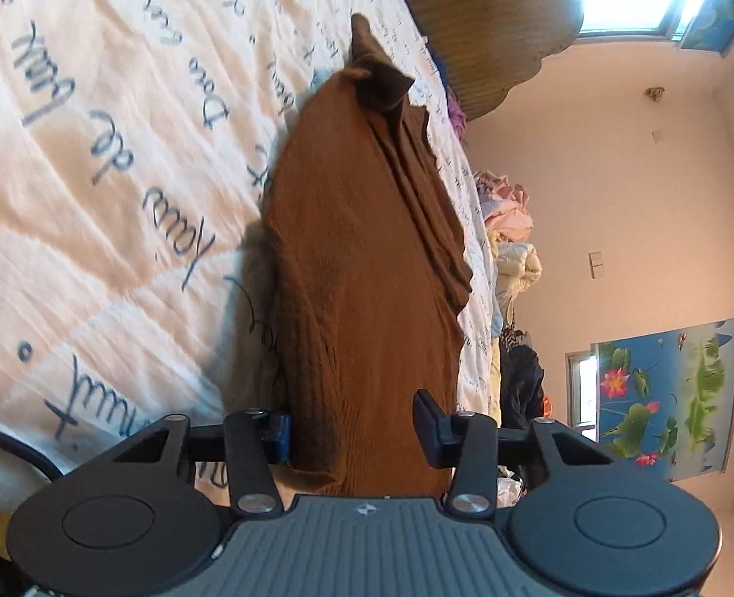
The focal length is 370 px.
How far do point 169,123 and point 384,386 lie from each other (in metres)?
0.214

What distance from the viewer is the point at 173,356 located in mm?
109

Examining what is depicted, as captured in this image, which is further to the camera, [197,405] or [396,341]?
[396,341]

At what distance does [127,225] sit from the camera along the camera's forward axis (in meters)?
0.095

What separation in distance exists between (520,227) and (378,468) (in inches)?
48.72

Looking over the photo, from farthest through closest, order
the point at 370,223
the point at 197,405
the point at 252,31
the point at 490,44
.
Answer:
the point at 490,44
the point at 370,223
the point at 252,31
the point at 197,405

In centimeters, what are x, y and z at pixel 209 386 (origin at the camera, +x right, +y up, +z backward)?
(-5.8, -3.2, -12.3)

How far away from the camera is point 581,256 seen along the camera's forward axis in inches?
81.95

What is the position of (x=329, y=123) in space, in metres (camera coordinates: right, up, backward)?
(-0.026, 0.119, -0.229)

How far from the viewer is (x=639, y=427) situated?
6.472 feet

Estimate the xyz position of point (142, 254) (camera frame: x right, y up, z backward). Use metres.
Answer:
(-0.072, 0.015, -0.101)

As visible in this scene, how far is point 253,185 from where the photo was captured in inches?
6.14

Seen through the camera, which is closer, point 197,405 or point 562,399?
point 197,405

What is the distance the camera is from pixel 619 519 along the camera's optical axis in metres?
0.046

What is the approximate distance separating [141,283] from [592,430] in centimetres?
276.4

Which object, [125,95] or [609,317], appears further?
[609,317]

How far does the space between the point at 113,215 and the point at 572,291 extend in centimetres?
248.4

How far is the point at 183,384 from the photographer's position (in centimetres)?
11.2

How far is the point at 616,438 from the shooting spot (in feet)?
6.641

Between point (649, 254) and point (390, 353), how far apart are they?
2.482 meters

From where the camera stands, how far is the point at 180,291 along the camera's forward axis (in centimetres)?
11.5

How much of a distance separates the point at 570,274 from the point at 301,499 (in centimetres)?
246.8

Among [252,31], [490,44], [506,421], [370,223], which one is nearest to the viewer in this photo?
[252,31]
